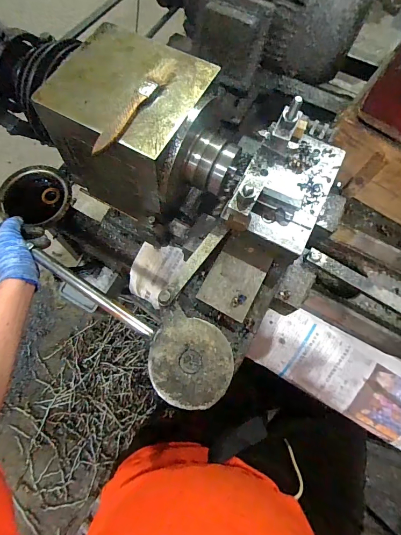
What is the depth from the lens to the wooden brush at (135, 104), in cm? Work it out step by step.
Edge pixels: (175, 59), (91, 152)
Real size across the line of sight ≈ 14.0 cm
Apparent size = √((175 - 91)² + (152 - 59)²) = 125 px
Focal length ≈ 320 px
Depth = focal length × real size / apparent size = 320 × 14.0 / 125 = 35.8 cm
